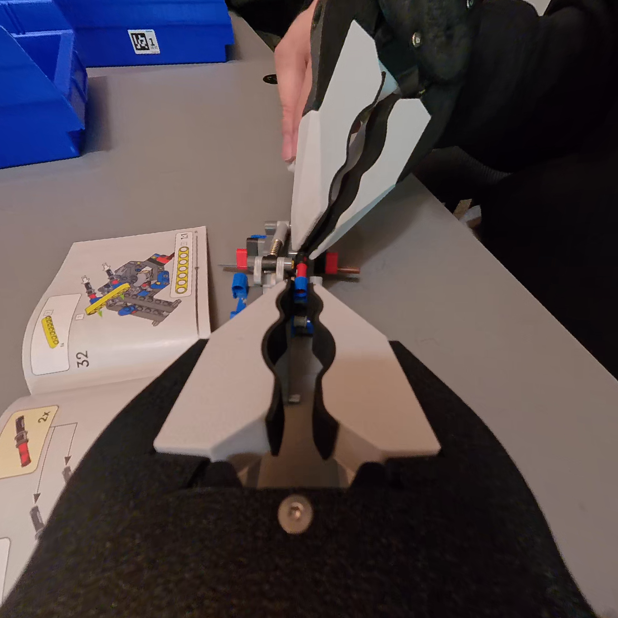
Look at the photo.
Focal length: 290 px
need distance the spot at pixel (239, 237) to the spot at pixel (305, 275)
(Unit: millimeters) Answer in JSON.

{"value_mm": 117}

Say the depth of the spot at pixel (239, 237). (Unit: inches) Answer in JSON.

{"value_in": 9.5}

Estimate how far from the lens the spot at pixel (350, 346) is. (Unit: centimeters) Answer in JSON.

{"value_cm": 9.4}

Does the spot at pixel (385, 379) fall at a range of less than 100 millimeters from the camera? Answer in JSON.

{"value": true}

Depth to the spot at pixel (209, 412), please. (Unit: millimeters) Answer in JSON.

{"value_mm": 70}

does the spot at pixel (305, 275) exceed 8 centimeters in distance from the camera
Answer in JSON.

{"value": true}

